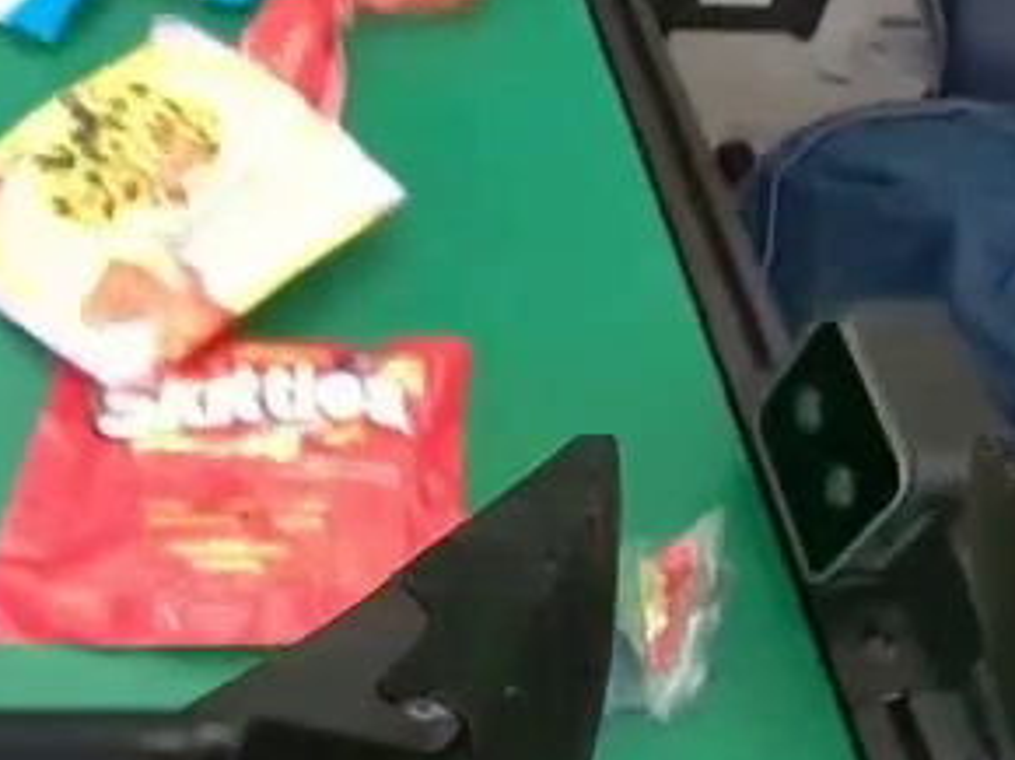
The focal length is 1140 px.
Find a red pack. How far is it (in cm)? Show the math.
Position in the image: (232, 492)
Edges: (15, 492), (463, 492)
Size in pixels = 463 - 15 = 448 px
Real size ~ 8.1 cm
Distance from the camera = focal length * real size / size in pixels = 1140 * 8.1 / 448 = 20.6 cm
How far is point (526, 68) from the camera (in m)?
0.327
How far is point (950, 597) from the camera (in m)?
0.203
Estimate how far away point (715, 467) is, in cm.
25.3
